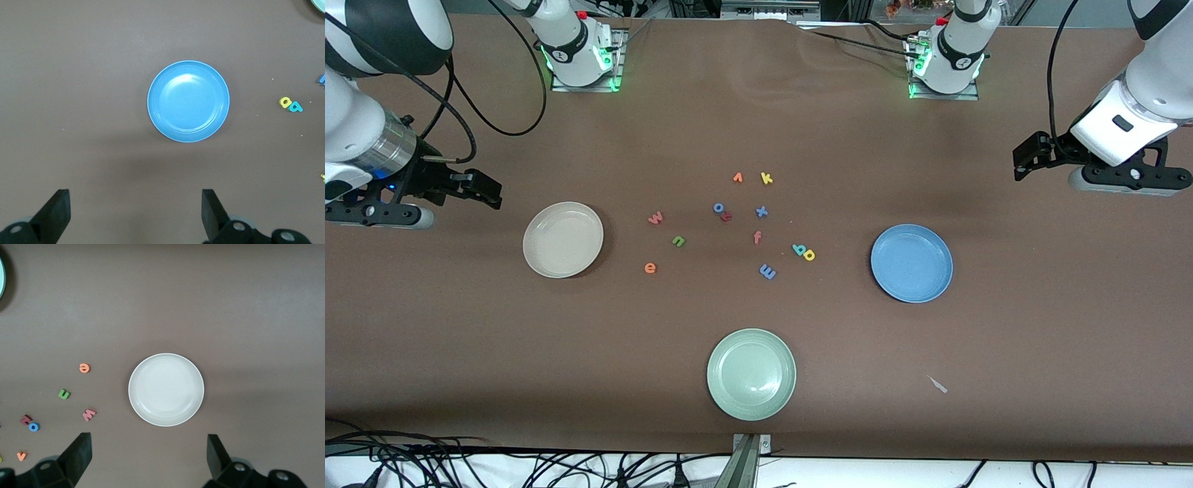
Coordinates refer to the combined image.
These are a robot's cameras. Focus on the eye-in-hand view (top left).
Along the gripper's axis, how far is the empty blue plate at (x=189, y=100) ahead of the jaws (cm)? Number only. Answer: 39.5
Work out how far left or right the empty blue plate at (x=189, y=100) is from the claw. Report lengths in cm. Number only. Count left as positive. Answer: -10.4
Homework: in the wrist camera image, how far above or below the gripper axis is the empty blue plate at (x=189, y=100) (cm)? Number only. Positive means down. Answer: -4.9
